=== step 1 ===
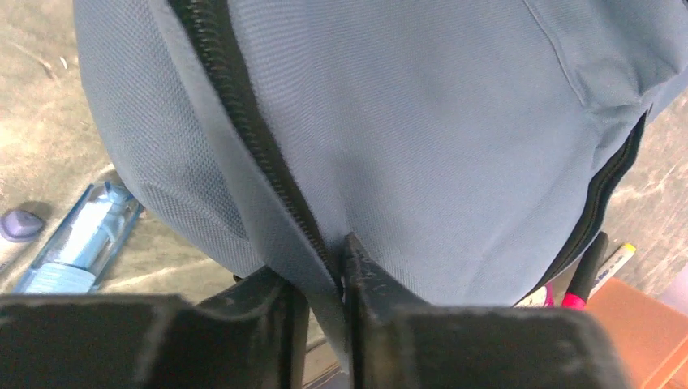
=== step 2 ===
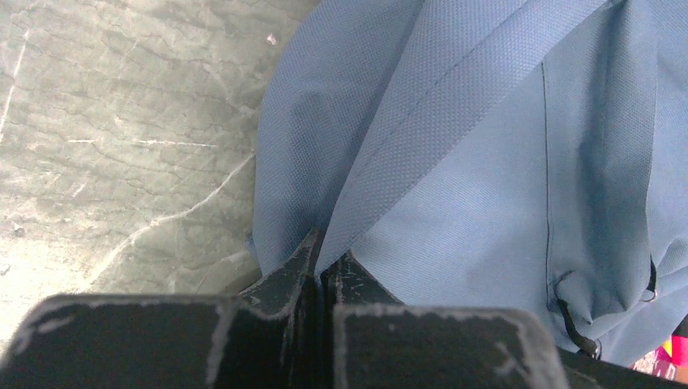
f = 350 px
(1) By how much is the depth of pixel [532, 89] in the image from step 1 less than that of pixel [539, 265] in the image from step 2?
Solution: 6.1 centimetres
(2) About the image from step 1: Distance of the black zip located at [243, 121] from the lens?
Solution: around 9.2 centimetres
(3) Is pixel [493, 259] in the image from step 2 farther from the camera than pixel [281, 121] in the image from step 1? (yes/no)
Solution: yes
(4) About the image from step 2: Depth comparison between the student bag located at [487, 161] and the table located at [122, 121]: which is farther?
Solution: the student bag
